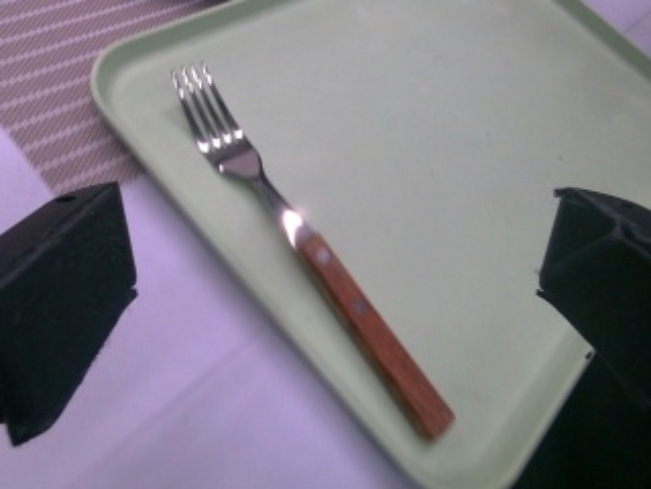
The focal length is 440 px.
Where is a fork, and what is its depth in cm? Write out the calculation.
Position in the image: (226, 149)
Opposite edges: (175, 69), (437, 437)
Apparent size = √((437 - 175)² + (437 - 69)²) = 452 px
Real size ≈ 21.9 cm
Depth = focal length × real size / apparent size = 440 × 21.9 / 452 = 21.3 cm
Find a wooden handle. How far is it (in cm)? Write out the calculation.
Position in the image: (428, 412)
Opposite edges: (305, 238), (442, 431)
Apparent size = √((442 - 305)² + (431 - 238)²) = 237 px
Real size ≈ 10.2 cm
Depth = focal length × real size / apparent size = 440 × 10.2 / 237 = 18.9 cm
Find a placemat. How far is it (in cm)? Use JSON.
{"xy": [23, 45], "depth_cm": 22.0}
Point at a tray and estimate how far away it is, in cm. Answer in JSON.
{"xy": [426, 109], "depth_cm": 27.2}
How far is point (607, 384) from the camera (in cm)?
22.3
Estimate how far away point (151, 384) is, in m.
0.169
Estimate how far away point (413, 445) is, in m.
0.182
